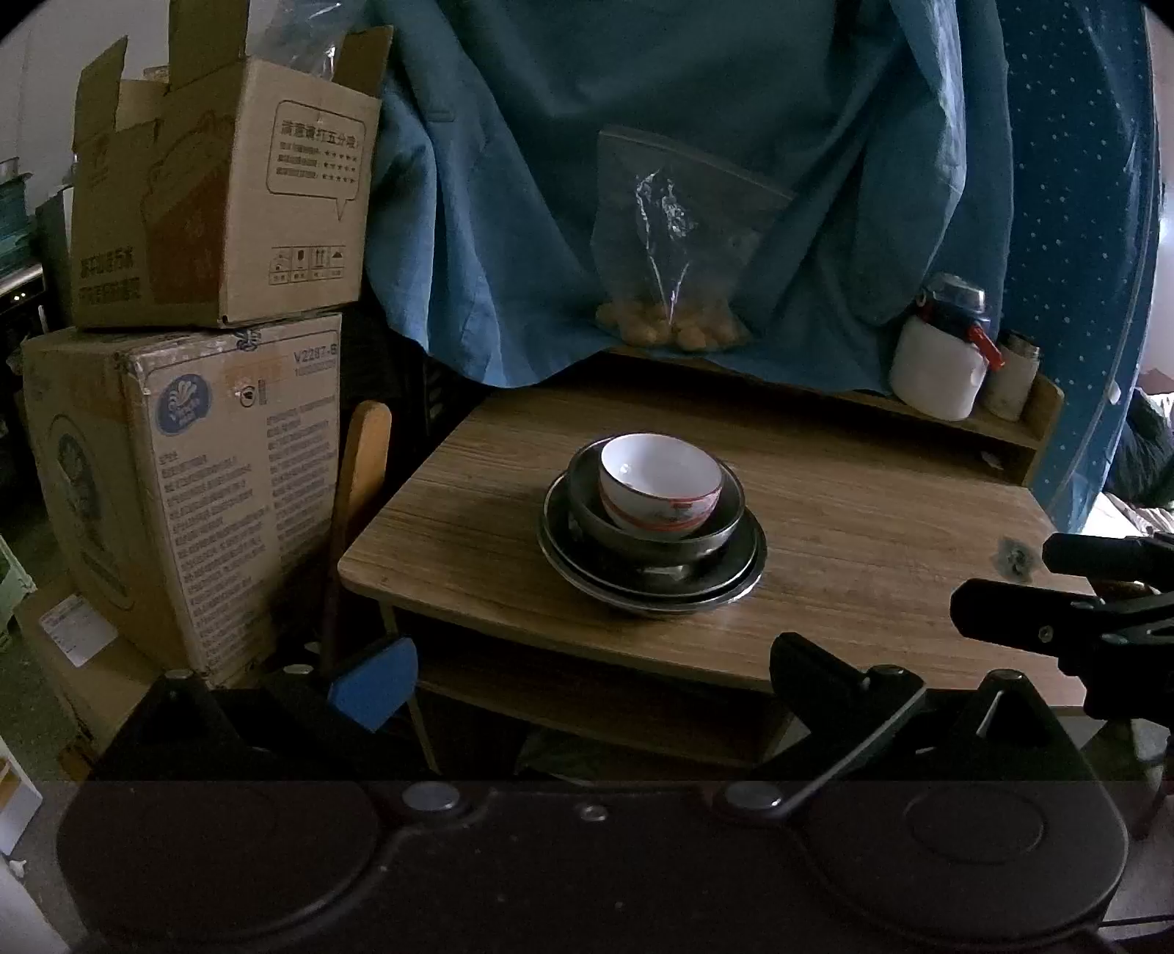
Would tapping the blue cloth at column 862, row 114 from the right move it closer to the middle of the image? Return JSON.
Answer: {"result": "yes"}
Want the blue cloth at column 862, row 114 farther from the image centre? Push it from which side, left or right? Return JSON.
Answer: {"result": "left"}
